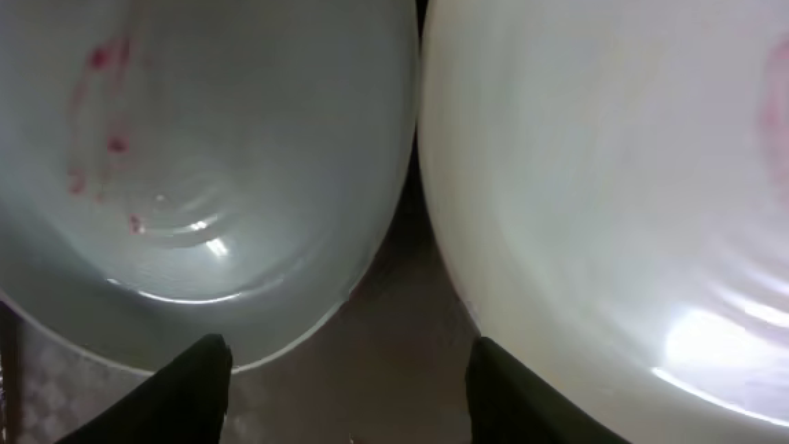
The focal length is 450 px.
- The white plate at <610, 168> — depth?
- roughly 108 millimetres
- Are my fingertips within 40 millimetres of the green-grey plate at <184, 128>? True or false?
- false
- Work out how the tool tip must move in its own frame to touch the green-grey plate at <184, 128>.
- 51 millimetres to the left, 32 millimetres up, 64 millimetres forward
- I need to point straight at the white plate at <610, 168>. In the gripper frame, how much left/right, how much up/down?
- 64 millimetres to the right, 32 millimetres up
